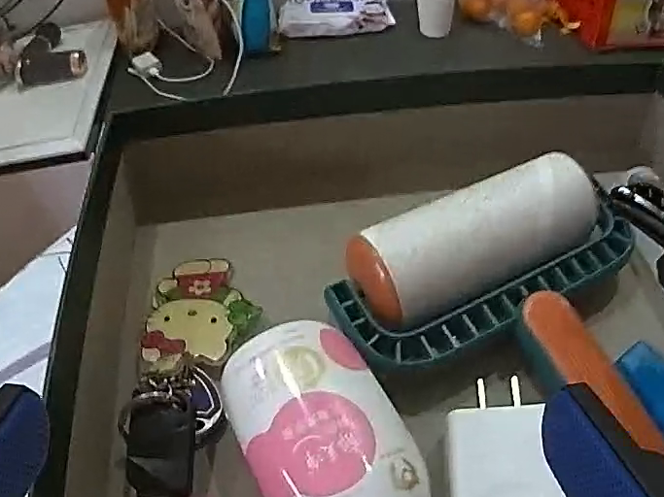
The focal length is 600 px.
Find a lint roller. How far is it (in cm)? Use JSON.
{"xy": [452, 248], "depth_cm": 20.7}
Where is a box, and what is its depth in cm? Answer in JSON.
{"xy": [620, 8], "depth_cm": 85.2}
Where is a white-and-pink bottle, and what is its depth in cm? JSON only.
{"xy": [333, 459], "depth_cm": 15.7}
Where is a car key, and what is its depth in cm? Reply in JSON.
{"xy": [160, 428], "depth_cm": 19.4}
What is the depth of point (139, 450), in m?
0.190
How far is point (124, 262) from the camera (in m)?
0.245
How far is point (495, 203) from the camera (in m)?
0.216
